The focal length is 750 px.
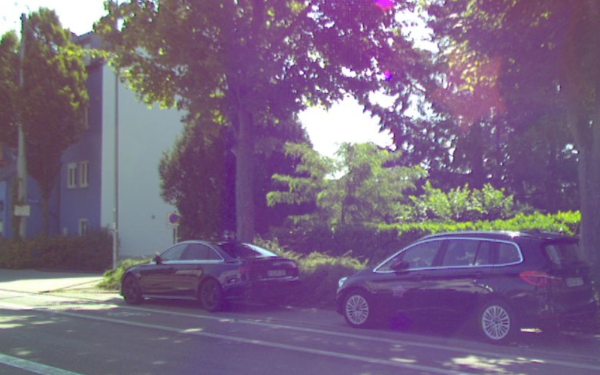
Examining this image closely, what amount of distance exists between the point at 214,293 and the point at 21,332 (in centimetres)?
434

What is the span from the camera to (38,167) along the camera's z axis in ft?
115

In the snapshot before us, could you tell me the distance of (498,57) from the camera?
12.8 m

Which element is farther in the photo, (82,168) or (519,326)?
(82,168)

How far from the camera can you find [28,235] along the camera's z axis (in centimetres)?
3797

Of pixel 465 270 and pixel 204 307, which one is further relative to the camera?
pixel 204 307

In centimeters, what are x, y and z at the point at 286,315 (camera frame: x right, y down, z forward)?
(-22, 250, 1511)

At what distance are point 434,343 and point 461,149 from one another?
25238mm

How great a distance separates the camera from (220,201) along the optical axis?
25700mm

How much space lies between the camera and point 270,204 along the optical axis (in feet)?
75.5

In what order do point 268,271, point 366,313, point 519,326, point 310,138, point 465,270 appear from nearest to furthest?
point 519,326, point 465,270, point 366,313, point 268,271, point 310,138

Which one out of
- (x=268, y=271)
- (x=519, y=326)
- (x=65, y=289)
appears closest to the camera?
(x=519, y=326)

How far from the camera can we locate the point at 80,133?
111 ft

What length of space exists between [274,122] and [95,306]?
7.92 m

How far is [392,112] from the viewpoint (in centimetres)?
3640

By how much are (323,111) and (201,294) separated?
770cm

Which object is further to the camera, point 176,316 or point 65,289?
point 65,289

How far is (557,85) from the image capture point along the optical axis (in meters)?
12.9

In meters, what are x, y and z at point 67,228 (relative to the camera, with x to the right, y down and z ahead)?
(-11.23, 2.00, 38.22)

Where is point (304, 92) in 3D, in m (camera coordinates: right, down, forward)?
(0.19, -2.55, 20.97)

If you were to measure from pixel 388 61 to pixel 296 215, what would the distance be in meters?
8.65

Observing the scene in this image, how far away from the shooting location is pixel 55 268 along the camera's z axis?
34134mm

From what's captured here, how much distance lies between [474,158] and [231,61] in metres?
18.8
